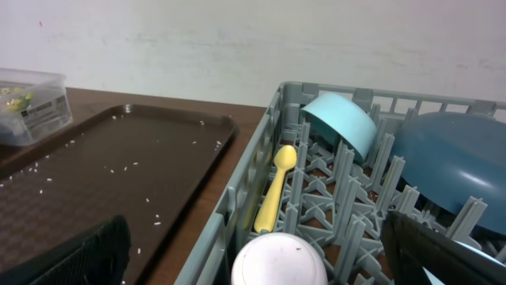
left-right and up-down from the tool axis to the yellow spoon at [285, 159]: right: 0.050 m, then down: 0.110 m
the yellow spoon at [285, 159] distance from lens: 0.377 m
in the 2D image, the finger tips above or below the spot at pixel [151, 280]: above
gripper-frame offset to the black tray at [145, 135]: left: 0.204 m, then down: 0.122 m, then forward: 0.376 m
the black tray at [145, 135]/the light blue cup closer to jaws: the light blue cup
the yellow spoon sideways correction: right: 0.050 m
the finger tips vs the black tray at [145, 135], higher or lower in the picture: lower
